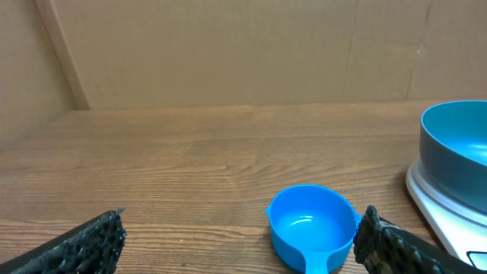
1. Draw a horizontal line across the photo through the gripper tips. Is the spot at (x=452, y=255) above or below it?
below
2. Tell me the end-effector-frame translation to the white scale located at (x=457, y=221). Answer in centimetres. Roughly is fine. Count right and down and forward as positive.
[22, 12, 12]
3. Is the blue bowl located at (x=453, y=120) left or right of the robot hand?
right
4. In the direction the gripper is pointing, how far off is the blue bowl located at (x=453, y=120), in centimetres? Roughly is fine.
23
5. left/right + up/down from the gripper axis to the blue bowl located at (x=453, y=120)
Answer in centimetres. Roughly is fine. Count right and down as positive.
[27, 5]
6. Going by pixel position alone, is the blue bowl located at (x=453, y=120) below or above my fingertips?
above
